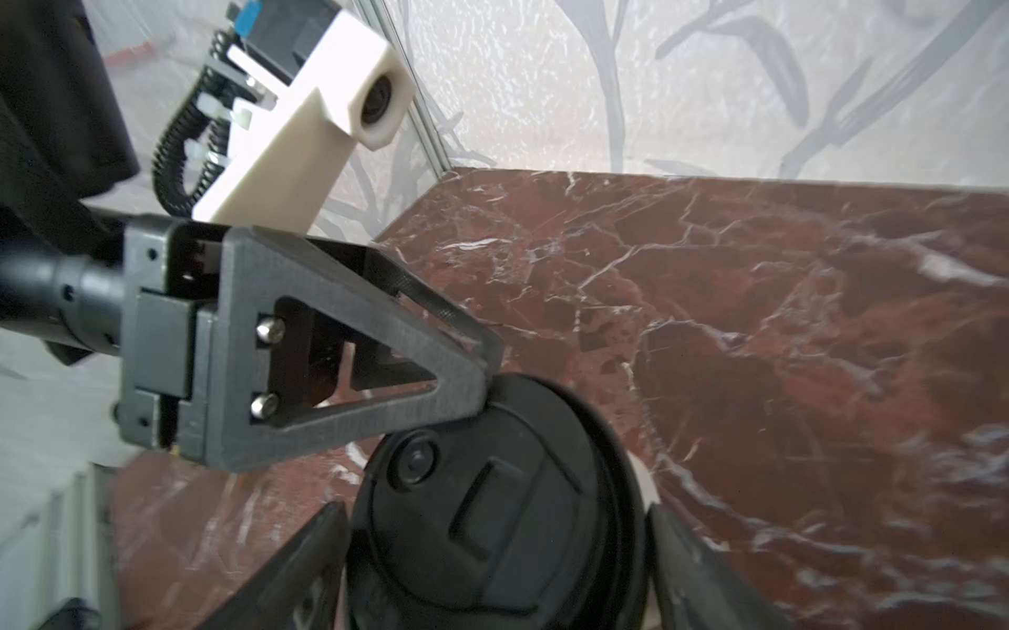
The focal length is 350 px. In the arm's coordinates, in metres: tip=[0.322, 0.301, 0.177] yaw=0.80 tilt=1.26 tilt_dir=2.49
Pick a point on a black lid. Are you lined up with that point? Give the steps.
Black lid: at (485, 543)
Spot straight below the gripper: (495, 519)
Error right in the image ~ 0.000 m
Error up in the image ~ -0.007 m
Image right, in the arm's axes = (cos(yaw), sin(yaw)) = (cos(0.80), sin(0.80)) = (0.697, 0.717)
Image up, in the arm's axes = (-sin(yaw), cos(yaw)) = (-0.717, 0.697)
Move = error right * image right + error up * image up = 0.000 * (0.697, 0.717) + (-0.007) * (-0.717, 0.697) = (0.005, -0.005) m
New position = tip + move = (0.322, 0.301) + (0.005, -0.005) = (0.327, 0.296) m
Length of the move = sqrt(0.005**2 + (-0.005)**2) = 0.007 m
Lined up (within 0.02 m)? 0.007 < 0.02, so yes
